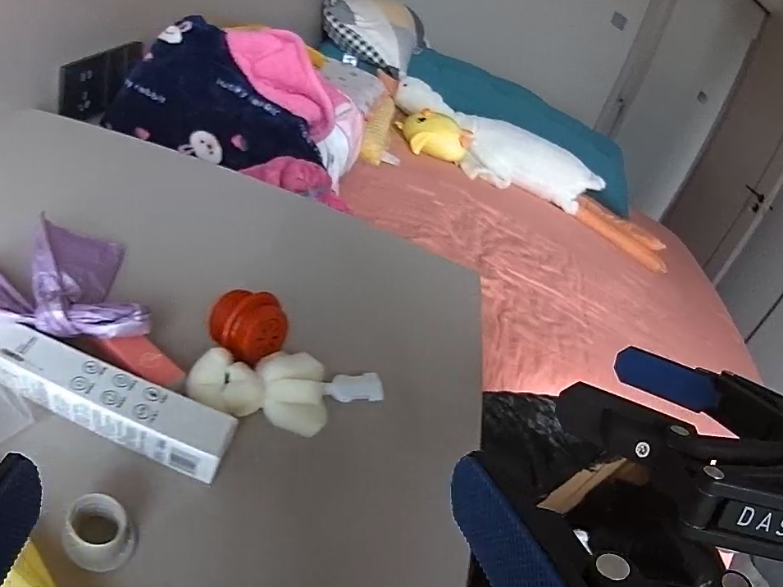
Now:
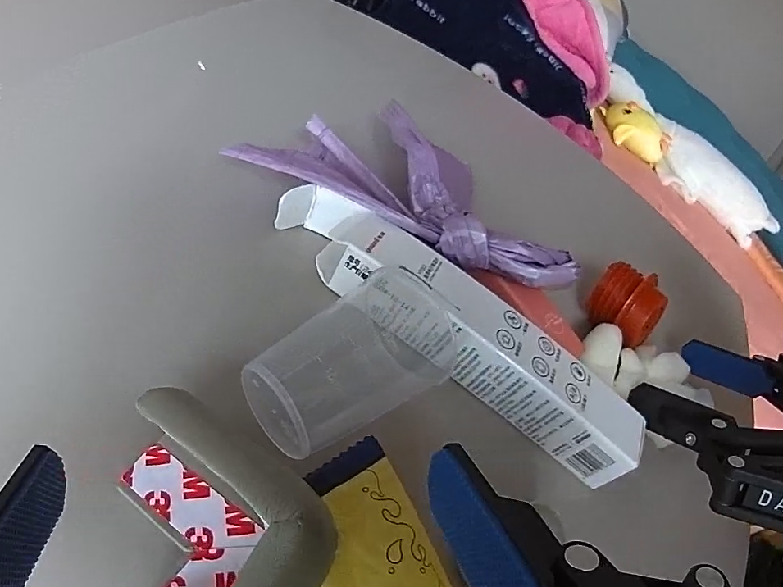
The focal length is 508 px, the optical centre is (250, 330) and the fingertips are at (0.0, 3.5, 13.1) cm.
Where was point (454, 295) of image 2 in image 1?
[42, 360]
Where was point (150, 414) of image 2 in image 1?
out of view
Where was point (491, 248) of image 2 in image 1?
[70, 319]
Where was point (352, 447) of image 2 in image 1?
out of view
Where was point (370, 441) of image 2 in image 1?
out of view
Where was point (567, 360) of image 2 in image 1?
[142, 387]
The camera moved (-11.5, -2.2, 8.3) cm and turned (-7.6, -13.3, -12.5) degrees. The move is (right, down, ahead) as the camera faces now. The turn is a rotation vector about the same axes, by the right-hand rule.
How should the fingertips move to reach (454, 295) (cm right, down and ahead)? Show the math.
In image 1: (42, 360)
Lens distortion: too large to triangulate
Depth by eye ≈ 16.7 cm
Right of the camera ≈ 7.1 cm
Down from the camera ≈ -1.2 cm
From the fingertips = (right, down, depth) − fingertips = (7.1, -1.2, 16.7) − (0.0, 3.5, 13.1) = (7.1, -4.7, 3.6) cm
Between the fingers? no
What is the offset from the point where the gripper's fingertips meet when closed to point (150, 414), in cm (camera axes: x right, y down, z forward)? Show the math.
In image 1: out of view, so can't triangulate
Depth by eye ≈ 12.2 cm
Right of the camera = (x − centre x) × depth ÷ focal length = (150 − 250) × 12.2 ÷ 508 = -2.4 cm
Down from the camera = (y − centre y) × depth ÷ focal length = (414 − 330) × 12.2 ÷ 508 = 2.0 cm
From the fingertips = (right, down, depth) − fingertips = (-2.4, 2.0, 12.2) − (0.0, 3.5, 13.1) = (-2.4, -1.5, -0.9) cm
Between the fingers? maybe
